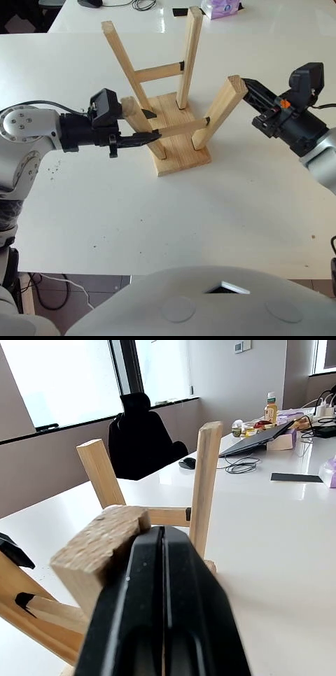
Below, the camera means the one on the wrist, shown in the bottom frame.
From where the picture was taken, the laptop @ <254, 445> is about 34 inches away.
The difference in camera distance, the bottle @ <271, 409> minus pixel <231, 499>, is 21 inches.
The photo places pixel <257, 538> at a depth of 16 inches.
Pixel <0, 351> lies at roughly 46 inches from the camera.
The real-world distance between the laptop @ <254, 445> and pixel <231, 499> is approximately 16 inches.
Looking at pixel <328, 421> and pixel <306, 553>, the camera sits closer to pixel <306, 553>.
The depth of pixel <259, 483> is 24 inches.
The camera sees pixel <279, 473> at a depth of 26 inches.
